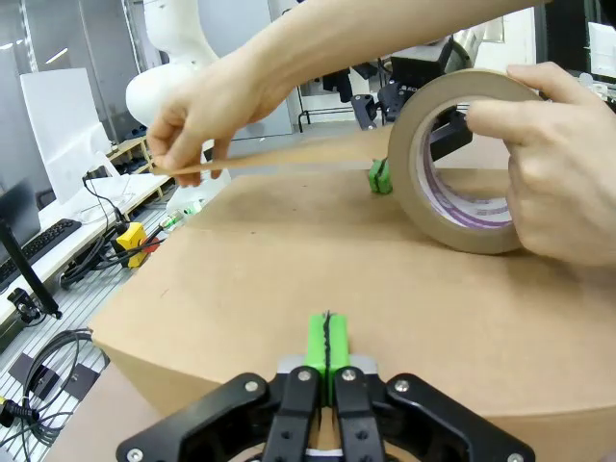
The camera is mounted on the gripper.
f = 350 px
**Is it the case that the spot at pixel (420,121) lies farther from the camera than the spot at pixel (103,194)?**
No.

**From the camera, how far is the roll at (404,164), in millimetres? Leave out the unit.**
195

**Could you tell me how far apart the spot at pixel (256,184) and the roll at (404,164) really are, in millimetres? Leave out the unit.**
189

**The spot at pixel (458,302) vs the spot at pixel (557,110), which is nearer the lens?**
spot at pixel (557,110)

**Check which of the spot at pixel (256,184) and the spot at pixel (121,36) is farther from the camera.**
spot at pixel (121,36)

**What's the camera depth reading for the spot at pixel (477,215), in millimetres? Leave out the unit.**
210

